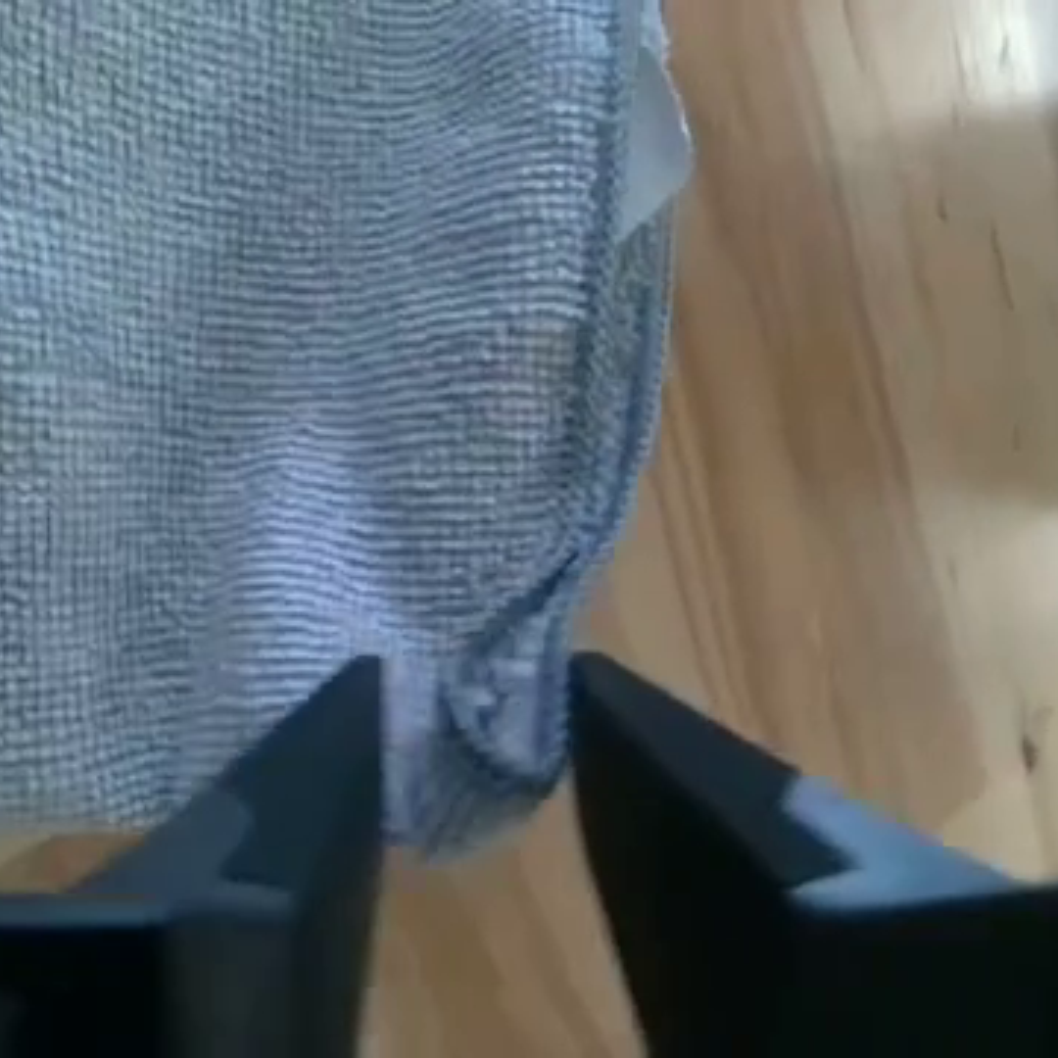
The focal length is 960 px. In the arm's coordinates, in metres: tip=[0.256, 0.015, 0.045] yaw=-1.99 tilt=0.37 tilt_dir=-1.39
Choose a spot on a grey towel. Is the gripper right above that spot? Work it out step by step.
Grey towel: pixel (80, 371)
Going straight down, the gripper lands at: (459, 674)
Gap right in the picture ≈ -0.043 m
Gap up in the picture ≈ 0.037 m
Picture right, in the arm's axes = (cos(yaw), sin(yaw)) = (cos(-1.99), sin(-1.99)) = (-0.407, -0.913)
Picture up, in the arm's axes = (-sin(yaw), cos(yaw)) = (0.913, -0.407)
Move = gap right · picture right + gap up · picture up = -0.043 · (-0.407, -0.913) + 0.037 · (0.913, -0.407) = (0.051, 0.024) m
Target = tip + move = (0.256, 0.015) + (0.051, 0.024) = (0.307, 0.039) m
Length of the move = √(0.051² + 0.024²) = 0.056 m
Lined up (within 0.02 m)? 0.056 ≥ 0.02, so no
